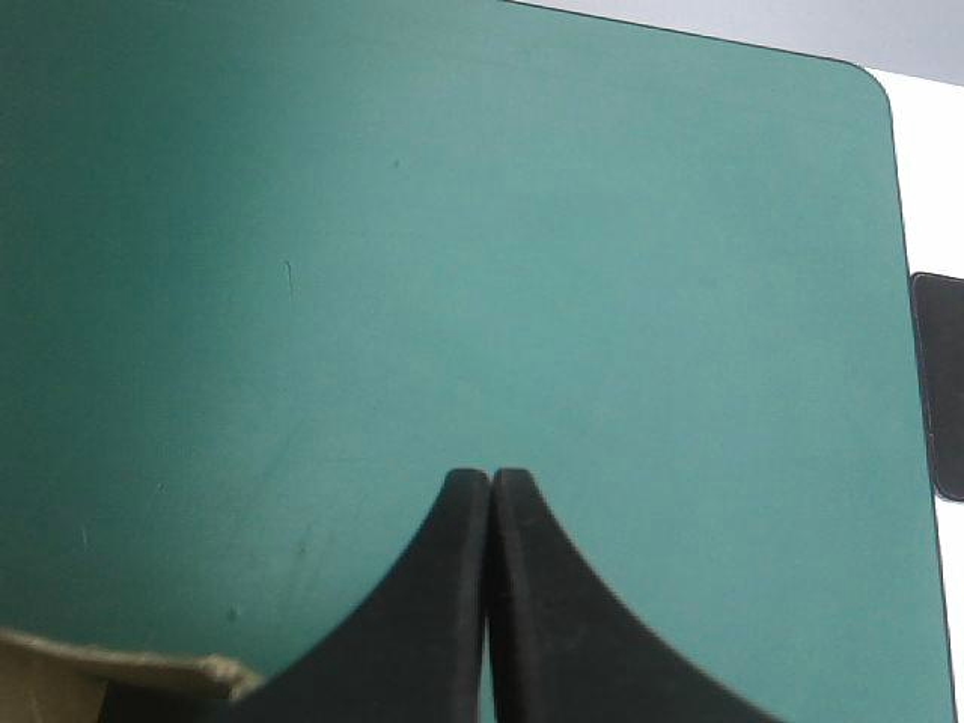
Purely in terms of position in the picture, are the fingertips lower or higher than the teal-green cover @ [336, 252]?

lower

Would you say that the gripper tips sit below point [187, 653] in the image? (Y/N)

N

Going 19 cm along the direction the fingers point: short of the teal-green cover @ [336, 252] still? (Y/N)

Y

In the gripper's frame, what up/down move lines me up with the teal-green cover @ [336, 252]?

3.3 cm down

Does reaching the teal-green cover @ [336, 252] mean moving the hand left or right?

left

